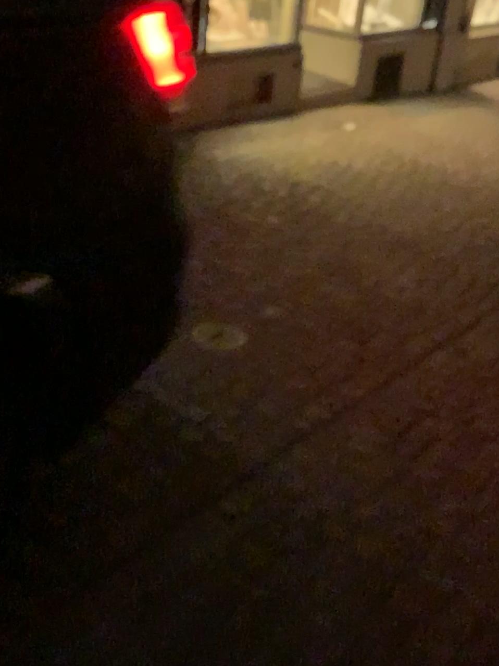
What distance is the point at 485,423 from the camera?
2.76m

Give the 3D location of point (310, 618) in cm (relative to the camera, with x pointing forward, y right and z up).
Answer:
(181, 13, -61)

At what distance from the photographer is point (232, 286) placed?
348 cm

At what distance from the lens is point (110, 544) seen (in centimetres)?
196

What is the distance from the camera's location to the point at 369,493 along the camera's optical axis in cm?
230

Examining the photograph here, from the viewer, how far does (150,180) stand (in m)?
1.59

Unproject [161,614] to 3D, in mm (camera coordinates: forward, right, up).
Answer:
(1793, -186, -596)

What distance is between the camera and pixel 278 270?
3.76 m

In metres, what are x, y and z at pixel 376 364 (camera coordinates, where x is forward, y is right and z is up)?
(3.08, 0.47, -0.12)

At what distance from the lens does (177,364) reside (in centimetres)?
283

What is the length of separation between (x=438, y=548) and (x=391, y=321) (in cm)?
150

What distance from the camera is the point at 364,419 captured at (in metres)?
2.70

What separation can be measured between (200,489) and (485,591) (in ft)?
2.49

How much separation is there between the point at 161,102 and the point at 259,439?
3.95 ft

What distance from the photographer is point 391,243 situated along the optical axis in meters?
4.36
